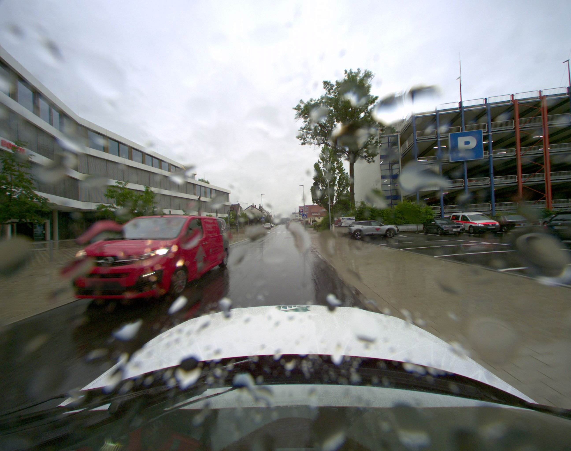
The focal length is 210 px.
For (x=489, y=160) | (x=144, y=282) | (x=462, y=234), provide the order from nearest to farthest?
(x=144, y=282)
(x=462, y=234)
(x=489, y=160)

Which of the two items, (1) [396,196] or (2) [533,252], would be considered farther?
(1) [396,196]

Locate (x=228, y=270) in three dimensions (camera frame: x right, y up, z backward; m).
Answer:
(-2.10, -1.55, -7.30)

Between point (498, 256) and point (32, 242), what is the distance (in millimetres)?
45292

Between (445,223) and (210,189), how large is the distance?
60139 millimetres

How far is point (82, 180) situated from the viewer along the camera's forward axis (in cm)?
3204

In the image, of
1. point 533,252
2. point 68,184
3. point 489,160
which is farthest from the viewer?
point 68,184

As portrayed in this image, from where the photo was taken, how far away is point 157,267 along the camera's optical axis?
4389 millimetres

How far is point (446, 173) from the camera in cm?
2926

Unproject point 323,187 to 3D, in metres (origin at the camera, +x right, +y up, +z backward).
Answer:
(6.34, 6.72, -39.79)

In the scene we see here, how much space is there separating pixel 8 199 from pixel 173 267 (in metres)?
17.3

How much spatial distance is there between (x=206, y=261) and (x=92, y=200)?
3976 centimetres

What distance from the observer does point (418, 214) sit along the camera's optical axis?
2300 centimetres

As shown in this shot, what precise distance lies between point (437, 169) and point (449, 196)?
1069 centimetres

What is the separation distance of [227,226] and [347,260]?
4954 millimetres

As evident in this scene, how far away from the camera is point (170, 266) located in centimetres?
453

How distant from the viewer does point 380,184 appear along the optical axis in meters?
31.5

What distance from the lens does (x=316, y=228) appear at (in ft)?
142

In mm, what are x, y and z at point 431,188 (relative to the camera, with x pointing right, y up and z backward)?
(17142, 4243, -25723)

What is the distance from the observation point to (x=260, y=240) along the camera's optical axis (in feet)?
151

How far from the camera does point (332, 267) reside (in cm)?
747

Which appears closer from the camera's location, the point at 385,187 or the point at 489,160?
the point at 489,160

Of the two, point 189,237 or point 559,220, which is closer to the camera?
point 189,237
